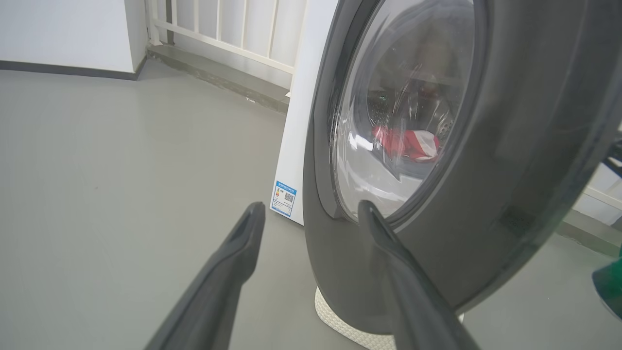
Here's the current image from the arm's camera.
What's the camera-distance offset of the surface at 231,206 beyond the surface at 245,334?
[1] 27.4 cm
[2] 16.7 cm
[1]
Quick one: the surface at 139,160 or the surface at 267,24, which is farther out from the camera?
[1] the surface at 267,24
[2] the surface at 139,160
[1]
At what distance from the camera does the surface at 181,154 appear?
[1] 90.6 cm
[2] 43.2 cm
[1]
